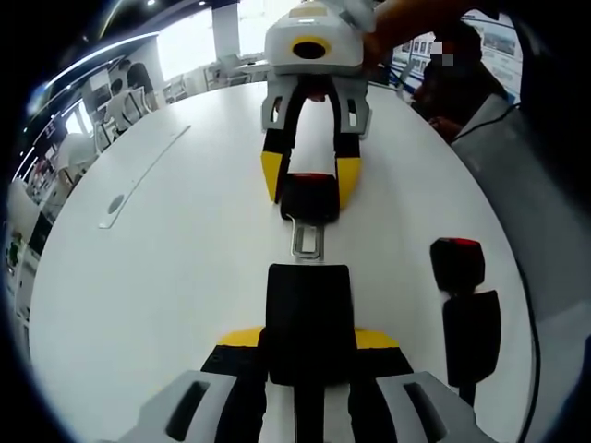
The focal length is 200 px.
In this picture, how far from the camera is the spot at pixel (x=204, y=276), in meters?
About 0.146 meters
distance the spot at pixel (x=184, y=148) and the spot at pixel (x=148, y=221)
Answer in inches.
About 6.8 inches
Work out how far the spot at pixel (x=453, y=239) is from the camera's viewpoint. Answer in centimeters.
About 13.4 centimeters
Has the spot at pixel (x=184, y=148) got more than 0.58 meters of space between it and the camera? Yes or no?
No
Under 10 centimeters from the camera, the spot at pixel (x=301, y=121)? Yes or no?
No
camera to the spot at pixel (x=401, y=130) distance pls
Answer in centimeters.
About 30.4 centimeters
